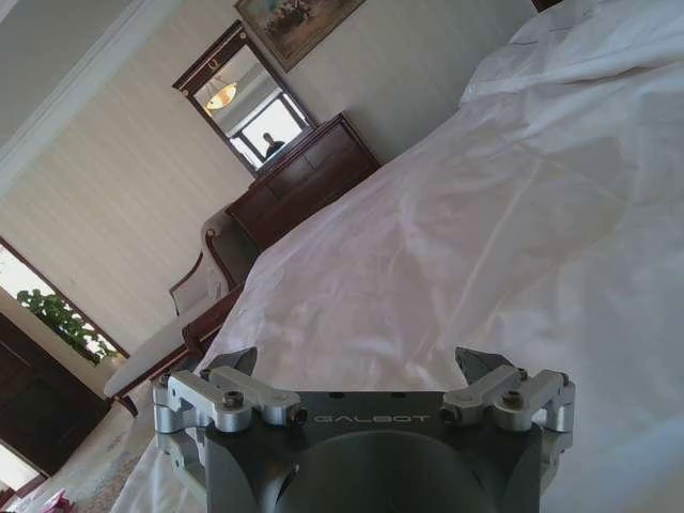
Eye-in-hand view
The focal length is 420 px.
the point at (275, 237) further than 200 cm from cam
Yep

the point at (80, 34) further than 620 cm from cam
Nope

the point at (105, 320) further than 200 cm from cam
Yep

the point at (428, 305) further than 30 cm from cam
Yep

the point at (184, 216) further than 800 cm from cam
Nope

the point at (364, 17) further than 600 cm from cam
Nope

